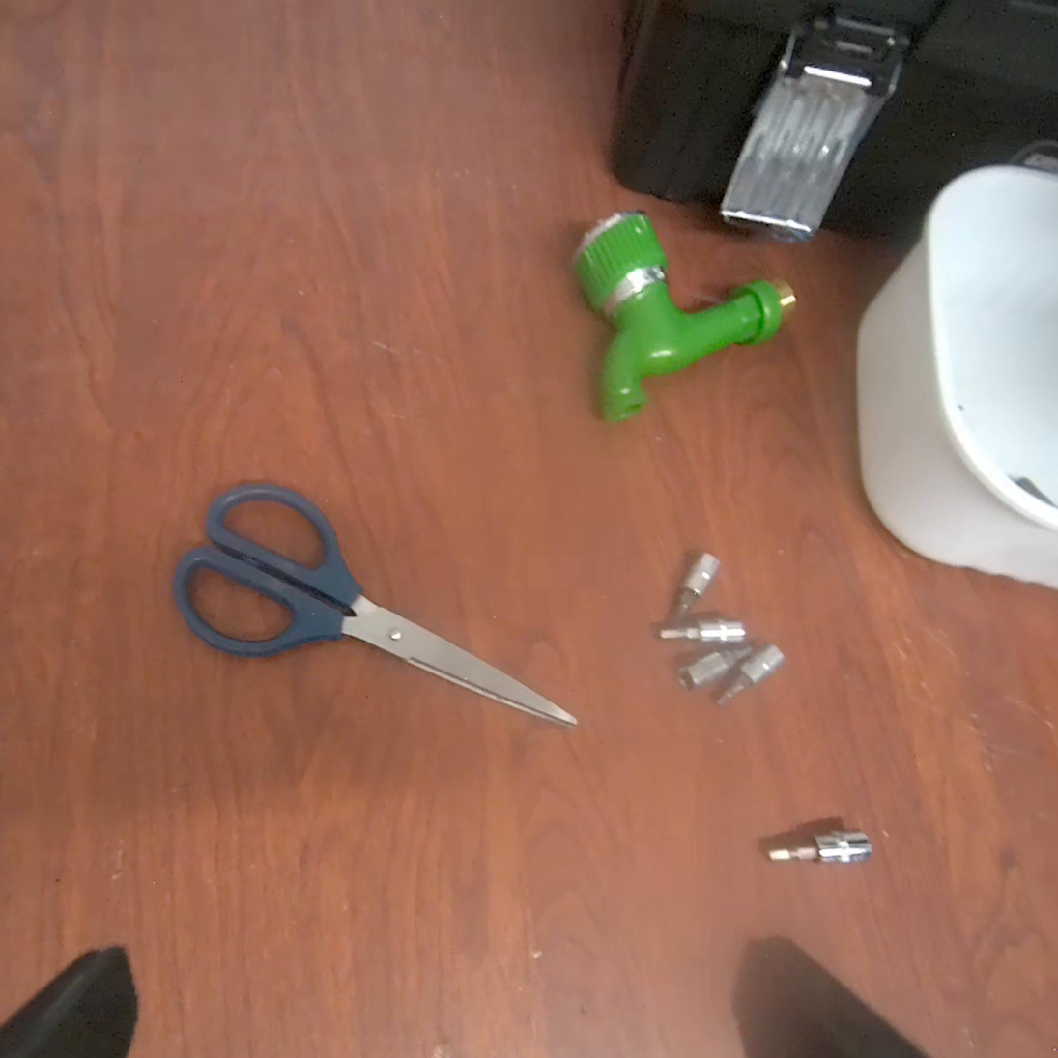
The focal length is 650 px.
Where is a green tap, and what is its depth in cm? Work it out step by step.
Pixel: (665, 340)
Edges: (617, 214), (699, 359)
Size in pixels = √((699 − 617)² + (359 − 214)²) = 167 px
Physical size ≈ 7.1 cm
Distance from the camera = focal length × physical size / size in pixels = 650 × 7.1 / 167 = 27.6 cm
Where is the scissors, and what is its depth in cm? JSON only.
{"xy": [324, 597], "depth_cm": 26.3}
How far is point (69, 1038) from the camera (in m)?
0.077
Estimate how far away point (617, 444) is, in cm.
30.1
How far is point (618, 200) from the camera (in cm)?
34.3
